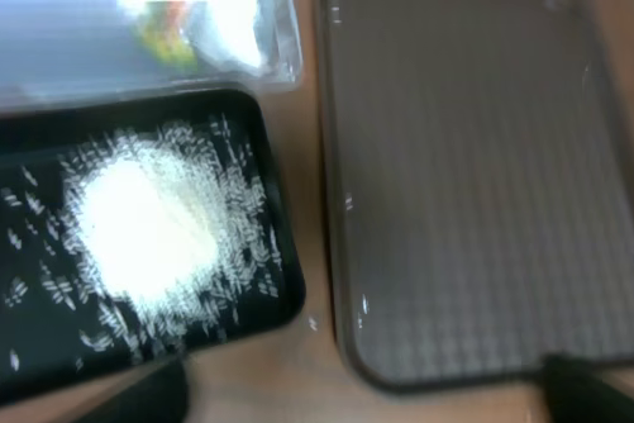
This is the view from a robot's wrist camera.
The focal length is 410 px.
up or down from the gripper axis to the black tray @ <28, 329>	down
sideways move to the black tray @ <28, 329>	224 mm left
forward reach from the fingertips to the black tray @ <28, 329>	144 mm
